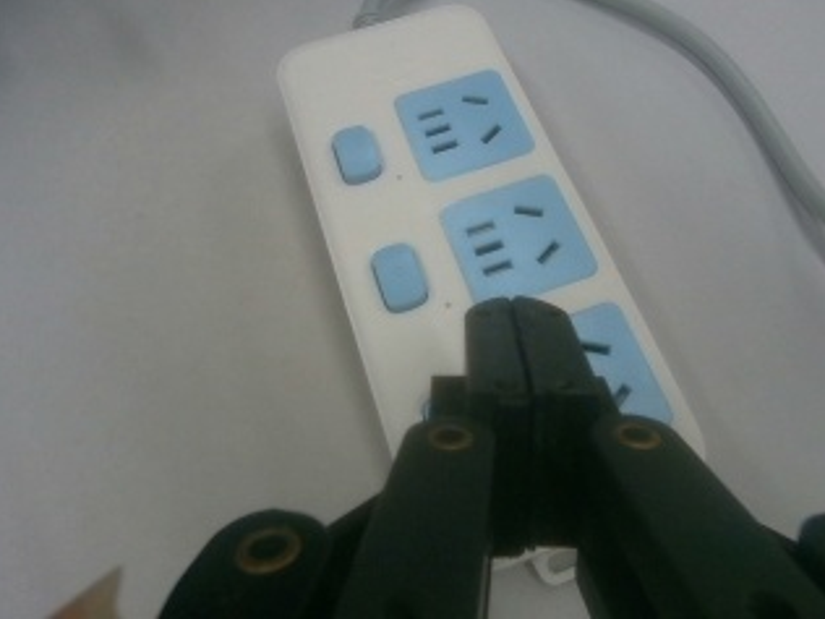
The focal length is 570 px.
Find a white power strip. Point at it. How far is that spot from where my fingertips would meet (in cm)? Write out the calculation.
Where the fingertips would meet: pixel (506, 338), depth ≈ 11.2 cm
White power strip: pixel (455, 220), depth ≈ 15.5 cm
Forward = object depth - fingertip depth = 15.5 - 11.2 = 4.3 cm
Right of the fingertips ≈ -1.0 cm
Down from the fingertips ≈ -3.0 cm
Distance = sqrt(forward^2 + right^2 + down^2) = sqrt(4.3^2 + (-1.0)^2 + (-3.0)^2) = 5.3 cm
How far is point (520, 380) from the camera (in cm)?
8.4
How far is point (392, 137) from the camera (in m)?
0.166
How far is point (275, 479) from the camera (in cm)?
15.8
